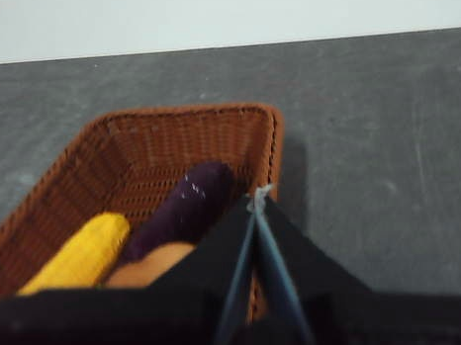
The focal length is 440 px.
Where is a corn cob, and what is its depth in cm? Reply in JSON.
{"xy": [80, 254], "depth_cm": 30.1}
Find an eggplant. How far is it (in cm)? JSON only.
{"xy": [184, 202], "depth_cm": 34.0}
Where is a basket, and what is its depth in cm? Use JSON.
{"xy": [184, 129], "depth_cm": 44.7}
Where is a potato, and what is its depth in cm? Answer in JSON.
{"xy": [150, 263], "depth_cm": 26.4}
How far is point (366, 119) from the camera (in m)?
0.519
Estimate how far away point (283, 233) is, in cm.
10.2
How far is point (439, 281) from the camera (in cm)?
31.7
